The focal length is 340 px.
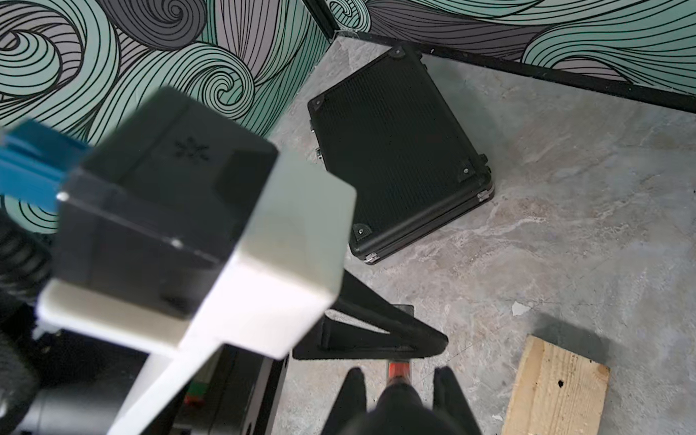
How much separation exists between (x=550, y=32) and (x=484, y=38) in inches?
4.41

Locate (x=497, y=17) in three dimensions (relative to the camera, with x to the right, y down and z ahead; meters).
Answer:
(0.234, -0.292, 0.488)

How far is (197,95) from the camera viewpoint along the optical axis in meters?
0.679

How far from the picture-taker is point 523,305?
15.56 inches

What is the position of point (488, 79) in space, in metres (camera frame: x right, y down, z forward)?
(0.237, -0.216, 0.533)

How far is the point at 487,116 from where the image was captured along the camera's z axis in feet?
1.672

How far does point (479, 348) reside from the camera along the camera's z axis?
40.0cm

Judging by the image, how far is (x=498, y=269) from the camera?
0.422m

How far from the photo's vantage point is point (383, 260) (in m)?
0.501

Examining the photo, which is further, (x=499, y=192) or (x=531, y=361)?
(x=499, y=192)

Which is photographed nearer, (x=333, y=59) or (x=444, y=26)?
(x=444, y=26)

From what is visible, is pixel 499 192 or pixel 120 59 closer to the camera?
pixel 499 192

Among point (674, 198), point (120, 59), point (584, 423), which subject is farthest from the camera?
point (120, 59)

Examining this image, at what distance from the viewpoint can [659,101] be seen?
0.410 m

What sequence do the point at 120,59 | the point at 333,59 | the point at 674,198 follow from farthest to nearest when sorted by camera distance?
the point at 333,59 > the point at 120,59 > the point at 674,198

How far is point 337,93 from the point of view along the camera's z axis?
1.944 ft

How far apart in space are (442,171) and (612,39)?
286mm

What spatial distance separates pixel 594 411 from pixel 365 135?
41.9cm

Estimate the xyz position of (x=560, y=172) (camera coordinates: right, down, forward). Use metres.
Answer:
(0.290, -0.057, 0.427)

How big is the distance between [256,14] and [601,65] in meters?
0.619

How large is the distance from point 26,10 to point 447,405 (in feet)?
2.225

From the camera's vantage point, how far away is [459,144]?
1.471ft

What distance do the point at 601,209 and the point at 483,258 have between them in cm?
15.6
